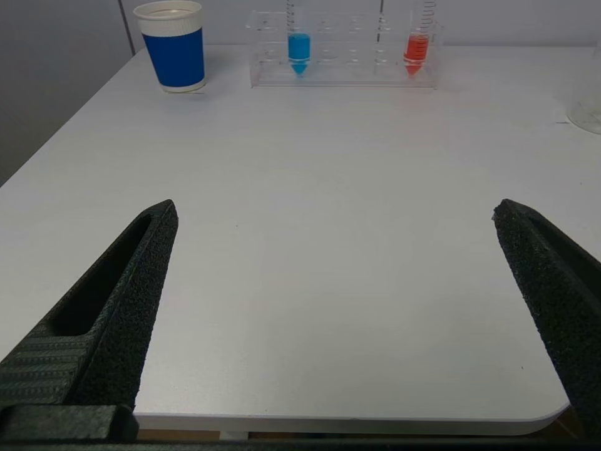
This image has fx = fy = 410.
So is the spot at pixel <405, 180> further from the camera than 0.2 meters, would you say? Return a boolean. -> true
So is the spot at pixel <389, 351> further from the camera than 0.11 meters, would you say? Return a boolean. -> true
So is the spot at pixel <374, 279> further from the camera than 0.13 meters, would you say? Return a boolean. -> true
So is the spot at pixel <313, 281> further from the camera than 0.14 meters, would you say? Return a boolean. -> true
So is the spot at pixel <188, 433> further from the camera than 0.4 meters, would you say? Return a boolean. -> false
So is the spot at pixel <325, 316> further from the camera than 0.4 meters, would you say? Return a boolean. -> false
